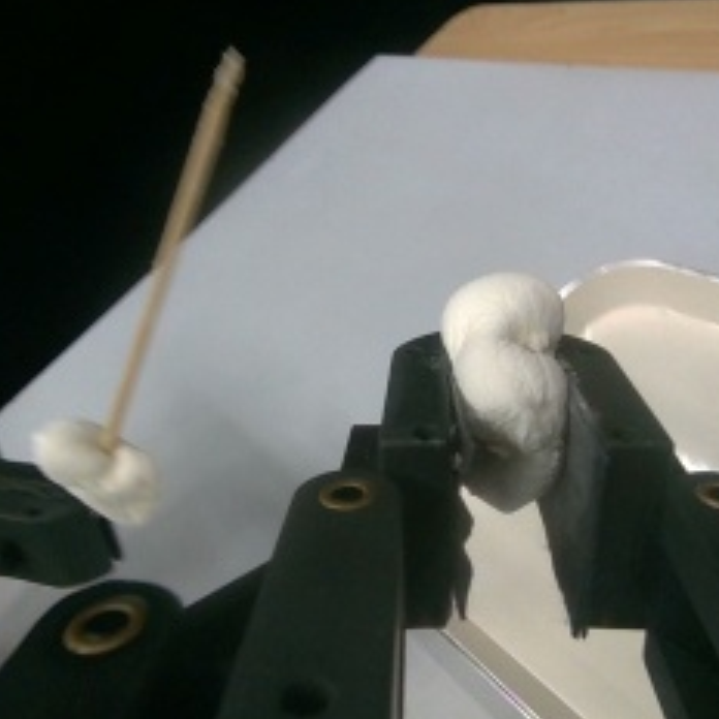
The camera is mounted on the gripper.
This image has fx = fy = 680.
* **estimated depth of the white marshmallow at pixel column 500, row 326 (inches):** 4.0
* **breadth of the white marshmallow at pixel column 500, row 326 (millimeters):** 15
